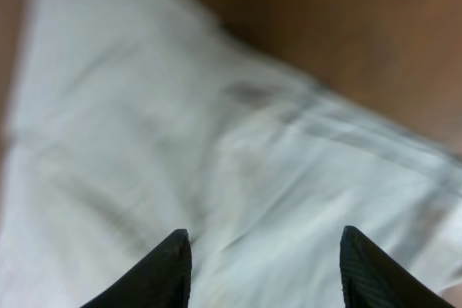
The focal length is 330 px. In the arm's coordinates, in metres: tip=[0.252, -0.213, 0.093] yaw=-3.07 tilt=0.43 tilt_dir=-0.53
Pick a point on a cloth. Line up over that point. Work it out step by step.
Cloth: pixel (173, 134)
Where the gripper would land: (325, 163)
Error right in the picture ≈ -0.106 m
Error up in the picture ≈ 0.010 m
Picture right, in the arm's axes = (cos(yaw), sin(yaw)) = (cos(-3.07), sin(-3.07)) = (-0.997, -0.072)
Picture up, in the arm's axes = (-sin(yaw), cos(yaw)) = (0.072, -0.997)
Move = error right × picture right + error up × picture up = -0.106 × (-0.997, -0.072) + 0.010 × (0.072, -0.997) = (0.106, -0.002) m
Target = tip + move = (0.252, -0.213) + (0.106, -0.002) = (0.358, -0.215) m
Distance to move = √(0.106² + (-0.002)²) = 0.106 m
Lined up before moving (within 0.02 m)? 0.106 ≥ 0.02, so no
